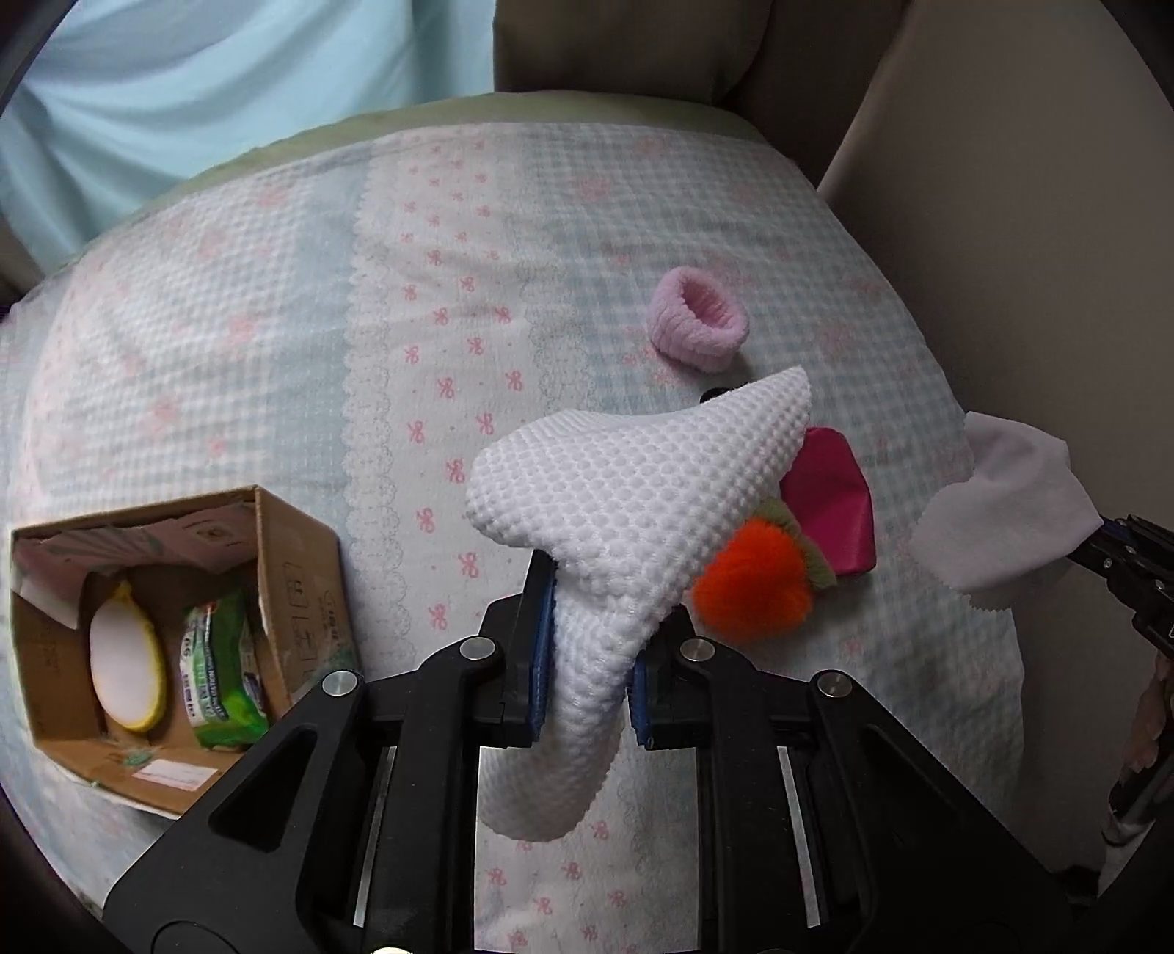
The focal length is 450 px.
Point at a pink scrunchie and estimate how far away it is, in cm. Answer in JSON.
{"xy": [698, 323], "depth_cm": 28.7}
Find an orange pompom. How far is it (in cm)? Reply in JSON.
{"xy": [756, 588], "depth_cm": 22.6}
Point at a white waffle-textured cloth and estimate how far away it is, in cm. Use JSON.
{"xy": [639, 507], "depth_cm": 8.8}
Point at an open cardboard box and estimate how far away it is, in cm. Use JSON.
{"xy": [301, 558], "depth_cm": 19.5}
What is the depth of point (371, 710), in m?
0.062
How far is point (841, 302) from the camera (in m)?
0.373
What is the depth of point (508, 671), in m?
0.074
